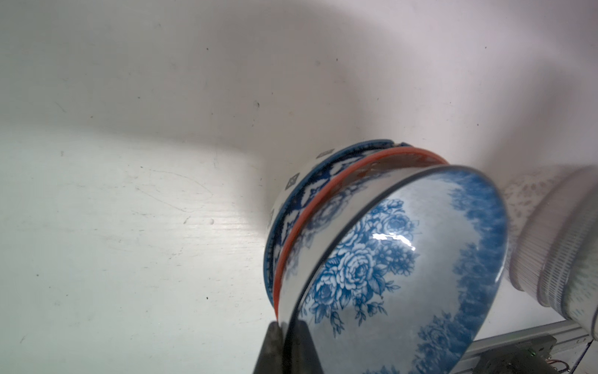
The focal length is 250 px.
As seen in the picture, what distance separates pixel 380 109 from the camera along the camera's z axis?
18.3 centimetres

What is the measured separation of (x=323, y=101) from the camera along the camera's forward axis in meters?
0.166

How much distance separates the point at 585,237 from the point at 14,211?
341mm

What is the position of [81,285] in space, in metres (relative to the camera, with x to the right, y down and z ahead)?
(-0.134, 0.056, 0.147)

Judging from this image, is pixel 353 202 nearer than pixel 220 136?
Yes

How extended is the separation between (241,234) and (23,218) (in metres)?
0.117

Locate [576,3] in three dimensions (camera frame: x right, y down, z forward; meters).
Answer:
(0.234, -0.144, 0.221)

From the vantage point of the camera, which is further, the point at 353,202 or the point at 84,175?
the point at 84,175

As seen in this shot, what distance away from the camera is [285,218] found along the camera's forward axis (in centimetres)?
11.3

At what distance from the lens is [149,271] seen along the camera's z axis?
160 mm

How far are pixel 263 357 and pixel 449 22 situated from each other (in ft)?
0.730

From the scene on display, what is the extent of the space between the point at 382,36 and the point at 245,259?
0.562 ft

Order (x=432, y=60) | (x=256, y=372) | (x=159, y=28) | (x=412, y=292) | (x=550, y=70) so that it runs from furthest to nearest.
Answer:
(x=550, y=70)
(x=432, y=60)
(x=412, y=292)
(x=159, y=28)
(x=256, y=372)

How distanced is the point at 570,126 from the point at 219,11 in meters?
0.359

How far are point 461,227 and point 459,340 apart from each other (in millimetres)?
58

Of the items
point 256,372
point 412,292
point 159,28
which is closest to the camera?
point 256,372

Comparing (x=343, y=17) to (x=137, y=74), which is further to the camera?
(x=343, y=17)

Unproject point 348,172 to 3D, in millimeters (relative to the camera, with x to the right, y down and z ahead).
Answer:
(20, -5, 102)

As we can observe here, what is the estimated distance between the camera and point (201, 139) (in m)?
0.146

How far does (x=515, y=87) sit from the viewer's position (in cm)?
22.6

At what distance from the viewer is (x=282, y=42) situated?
0.146m

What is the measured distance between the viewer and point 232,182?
0.162 meters

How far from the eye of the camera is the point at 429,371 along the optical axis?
0.133 metres
